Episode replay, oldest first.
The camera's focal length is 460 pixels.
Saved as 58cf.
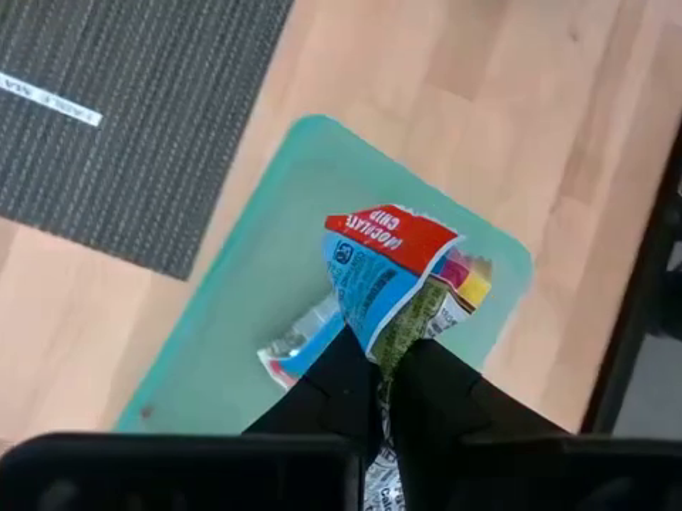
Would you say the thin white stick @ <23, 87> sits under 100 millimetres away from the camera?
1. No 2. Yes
1. No
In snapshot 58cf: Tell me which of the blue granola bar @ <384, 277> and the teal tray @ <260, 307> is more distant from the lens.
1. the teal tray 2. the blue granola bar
1. the teal tray
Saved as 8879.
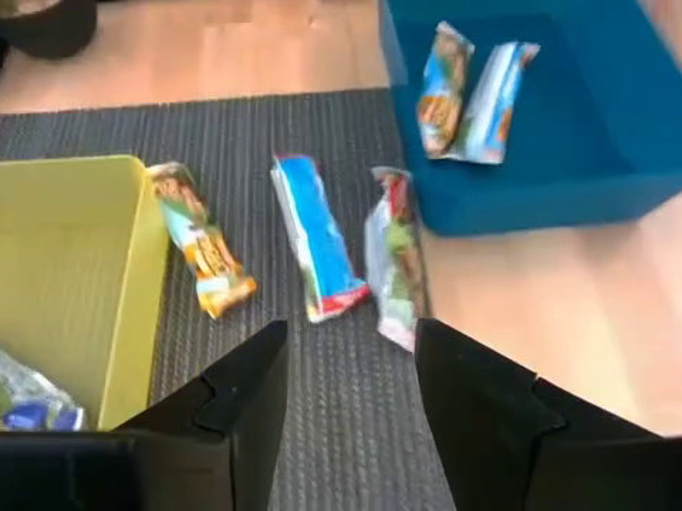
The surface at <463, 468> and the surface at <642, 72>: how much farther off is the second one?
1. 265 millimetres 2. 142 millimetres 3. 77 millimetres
1. 265 millimetres
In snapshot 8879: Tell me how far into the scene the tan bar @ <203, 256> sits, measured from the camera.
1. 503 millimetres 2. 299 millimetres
2. 299 millimetres
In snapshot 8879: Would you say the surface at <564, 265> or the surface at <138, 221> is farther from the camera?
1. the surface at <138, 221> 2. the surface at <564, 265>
2. the surface at <564, 265>
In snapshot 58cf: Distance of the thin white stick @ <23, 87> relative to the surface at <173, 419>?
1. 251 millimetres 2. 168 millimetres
1. 251 millimetres
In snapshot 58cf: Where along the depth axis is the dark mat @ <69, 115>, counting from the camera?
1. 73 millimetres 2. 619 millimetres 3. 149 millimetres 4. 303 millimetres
4. 303 millimetres
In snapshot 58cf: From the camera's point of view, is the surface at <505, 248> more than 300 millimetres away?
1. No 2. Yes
2. Yes
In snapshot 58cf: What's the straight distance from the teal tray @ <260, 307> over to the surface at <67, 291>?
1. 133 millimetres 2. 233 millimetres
1. 133 millimetres
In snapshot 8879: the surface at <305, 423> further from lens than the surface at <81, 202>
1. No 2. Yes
1. No
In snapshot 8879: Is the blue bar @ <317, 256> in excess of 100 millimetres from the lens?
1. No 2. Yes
2. Yes
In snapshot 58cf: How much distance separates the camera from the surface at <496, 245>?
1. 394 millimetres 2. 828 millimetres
1. 394 millimetres
